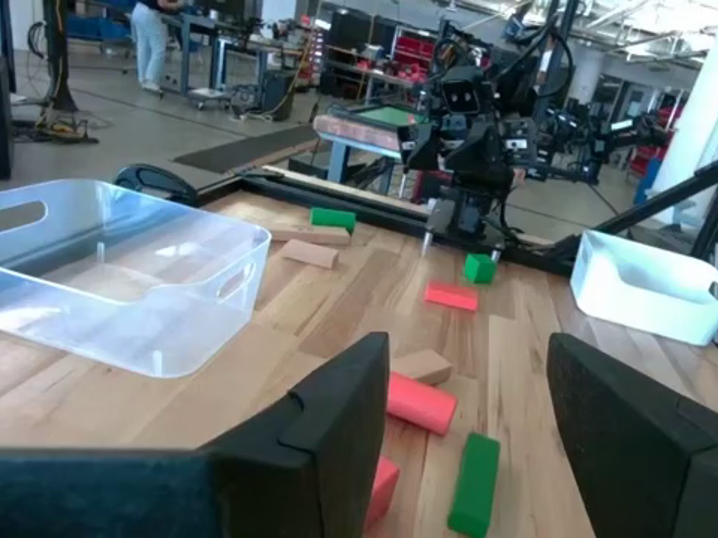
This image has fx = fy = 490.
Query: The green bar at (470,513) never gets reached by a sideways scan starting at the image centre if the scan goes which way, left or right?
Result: left
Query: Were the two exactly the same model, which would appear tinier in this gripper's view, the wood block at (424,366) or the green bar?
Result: the wood block
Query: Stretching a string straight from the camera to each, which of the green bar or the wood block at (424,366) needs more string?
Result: the wood block
